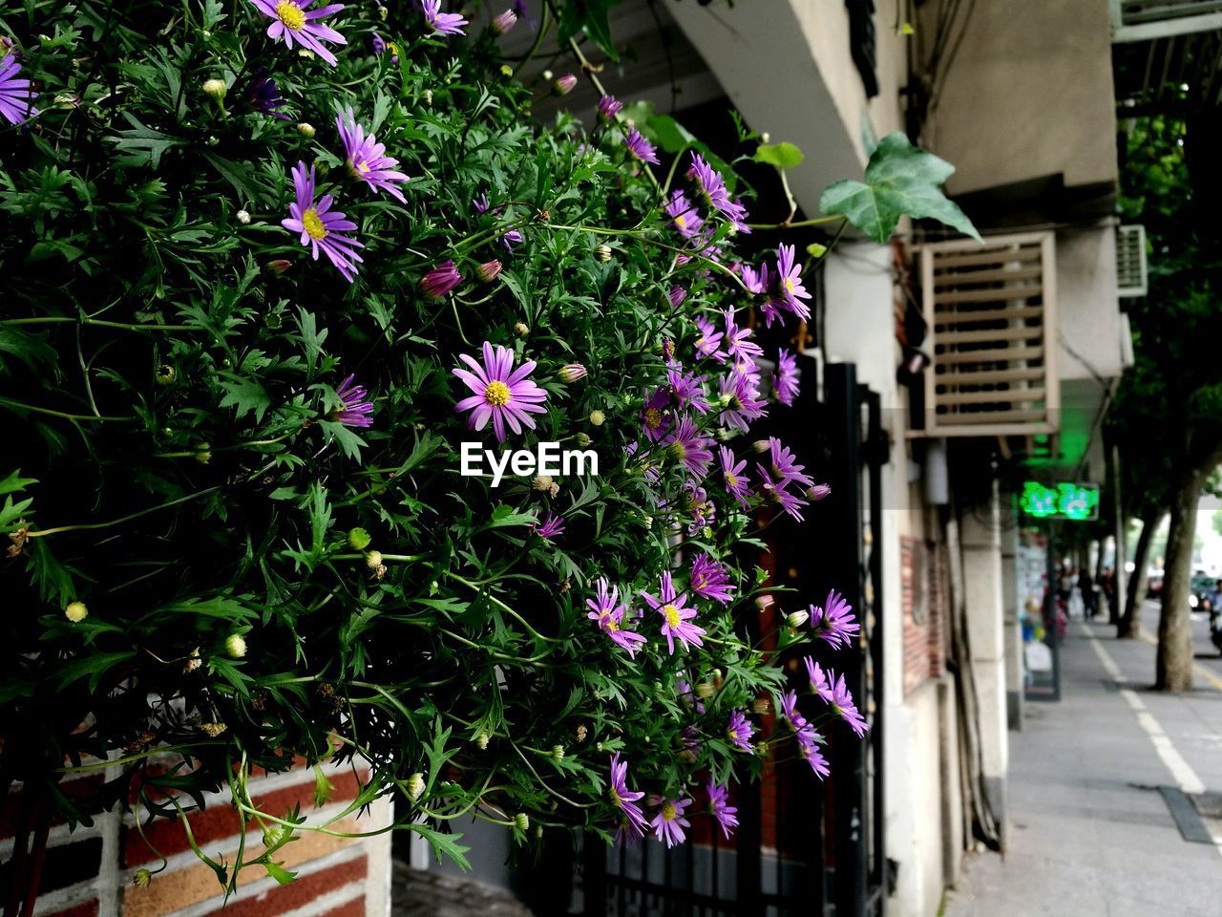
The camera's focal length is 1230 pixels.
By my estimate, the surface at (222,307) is 74 cm from the camera.
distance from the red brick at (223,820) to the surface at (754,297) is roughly 61 cm
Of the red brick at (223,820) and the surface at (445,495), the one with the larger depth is the red brick at (223,820).
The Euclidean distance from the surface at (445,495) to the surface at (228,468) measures 14 cm.
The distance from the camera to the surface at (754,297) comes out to 95 cm.
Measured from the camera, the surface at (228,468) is 75 cm away.
